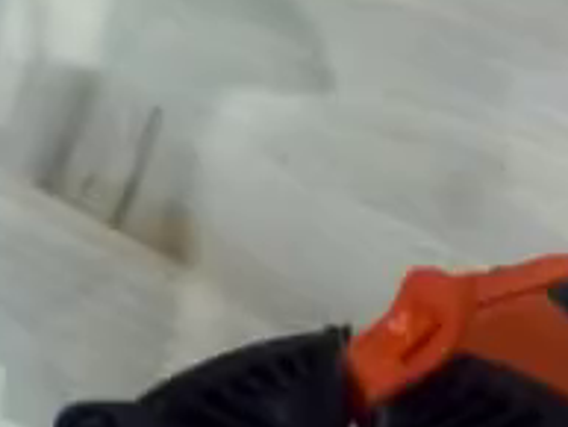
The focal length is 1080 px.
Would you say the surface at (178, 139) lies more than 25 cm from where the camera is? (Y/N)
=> Y
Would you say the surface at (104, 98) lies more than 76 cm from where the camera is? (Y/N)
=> N
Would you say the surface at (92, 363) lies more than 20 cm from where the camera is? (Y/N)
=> Y
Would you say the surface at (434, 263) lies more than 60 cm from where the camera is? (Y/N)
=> N
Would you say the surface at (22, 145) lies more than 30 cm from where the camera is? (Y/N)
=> Y
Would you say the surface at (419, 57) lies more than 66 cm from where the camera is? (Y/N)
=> N
